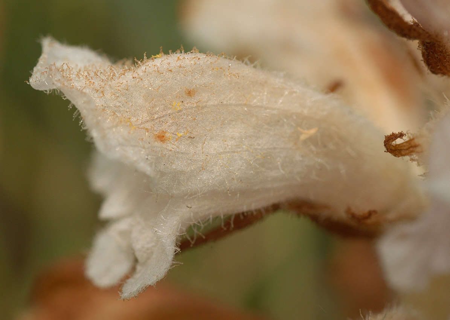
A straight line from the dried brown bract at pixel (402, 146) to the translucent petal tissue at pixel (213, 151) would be 0.8 cm long.
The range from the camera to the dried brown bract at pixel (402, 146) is 3.7 cm.
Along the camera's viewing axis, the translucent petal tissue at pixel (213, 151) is 3.7 cm out.
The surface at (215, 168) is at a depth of 3.7 cm.
